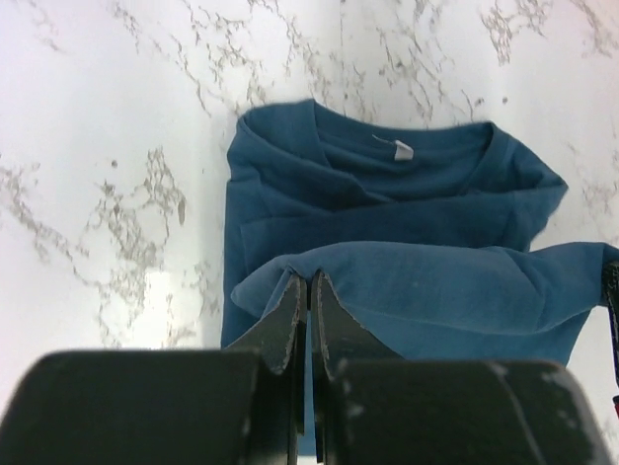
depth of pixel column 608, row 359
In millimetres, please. 367
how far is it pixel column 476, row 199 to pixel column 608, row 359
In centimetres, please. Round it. 23
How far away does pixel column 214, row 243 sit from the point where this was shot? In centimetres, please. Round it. 31
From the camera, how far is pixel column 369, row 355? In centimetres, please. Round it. 8
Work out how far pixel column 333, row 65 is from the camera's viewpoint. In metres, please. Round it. 0.32
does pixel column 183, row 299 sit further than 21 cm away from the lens yes
